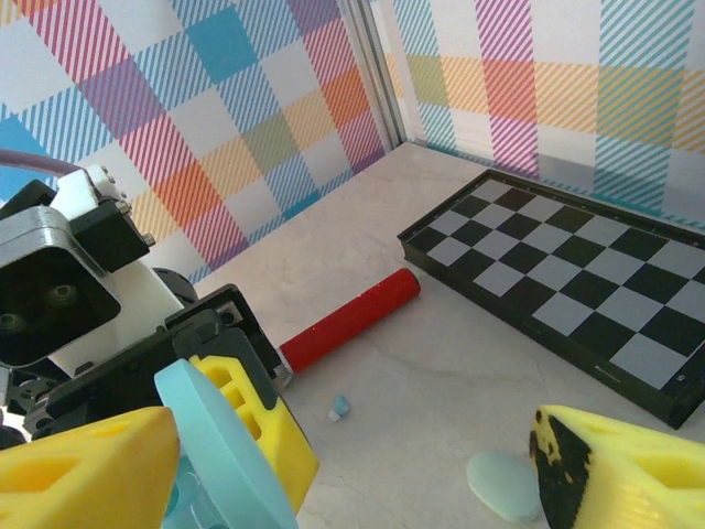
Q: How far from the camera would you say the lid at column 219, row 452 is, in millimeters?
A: about 94 mm
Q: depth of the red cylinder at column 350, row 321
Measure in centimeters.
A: about 52.0 cm
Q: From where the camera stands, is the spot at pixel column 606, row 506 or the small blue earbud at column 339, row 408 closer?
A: the spot at pixel column 606, row 506
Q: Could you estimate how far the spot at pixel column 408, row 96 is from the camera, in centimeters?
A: about 82.2 cm
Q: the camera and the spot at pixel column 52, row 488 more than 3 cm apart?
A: yep
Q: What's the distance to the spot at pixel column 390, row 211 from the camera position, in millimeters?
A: about 715 mm
